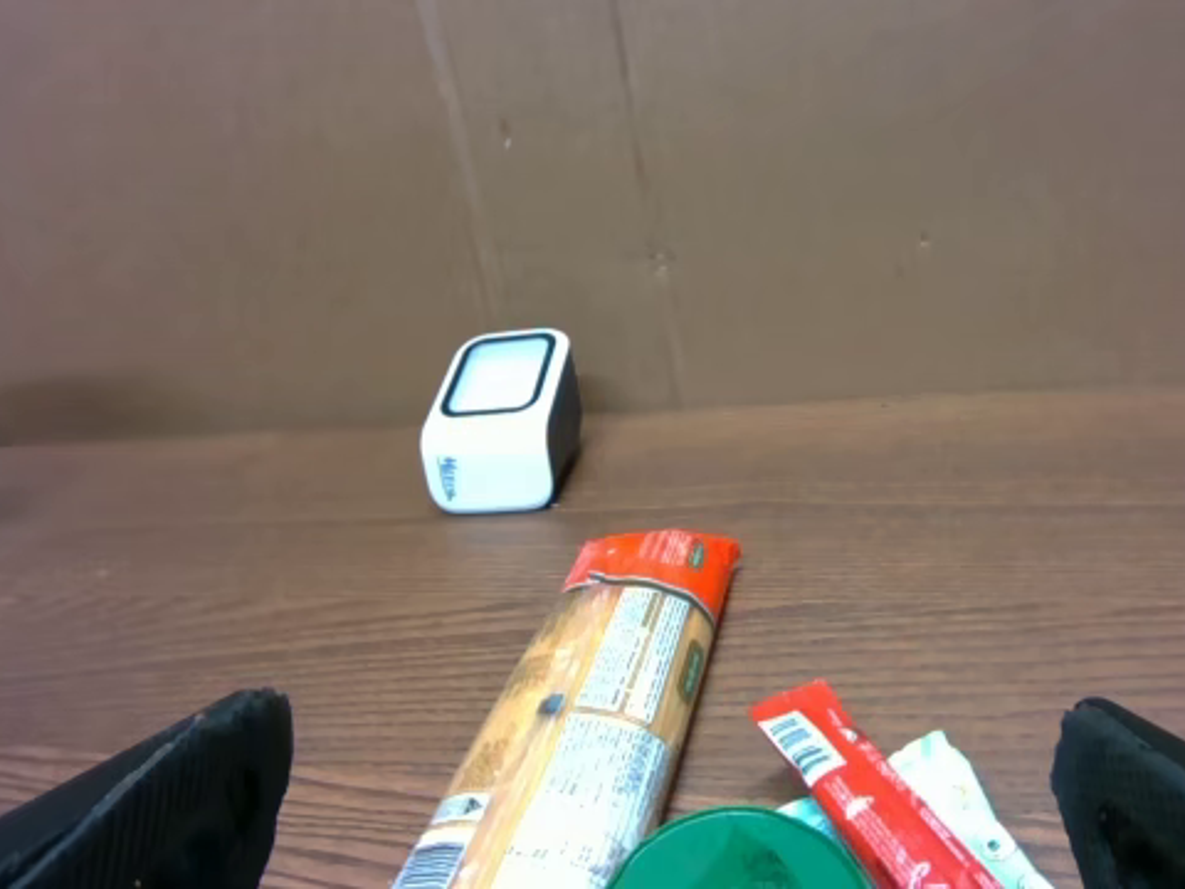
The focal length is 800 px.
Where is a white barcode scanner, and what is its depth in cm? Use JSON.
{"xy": [499, 433], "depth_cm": 51.8}
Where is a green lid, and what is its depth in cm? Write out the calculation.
Pixel: (736, 848)
Edges: (638, 848), (843, 848)
Apparent span = 843 - 638 = 205 px
Actual span ≈ 5.0 cm
Depth = focal length · actual span / apparent span = 800 · 5.0 / 205 = 19.5 cm
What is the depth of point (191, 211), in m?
0.691
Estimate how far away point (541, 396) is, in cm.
53.4
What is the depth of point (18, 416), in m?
0.867
